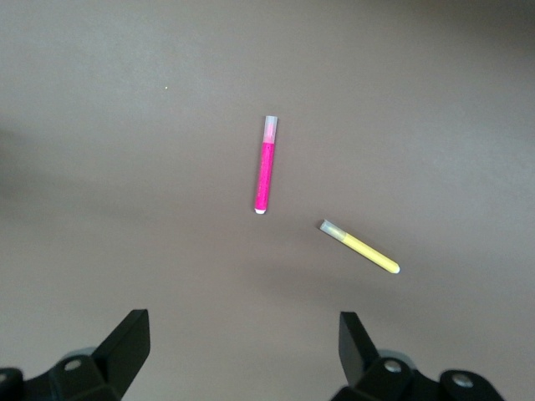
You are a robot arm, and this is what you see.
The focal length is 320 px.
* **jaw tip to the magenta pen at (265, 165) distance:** 296 millimeters.
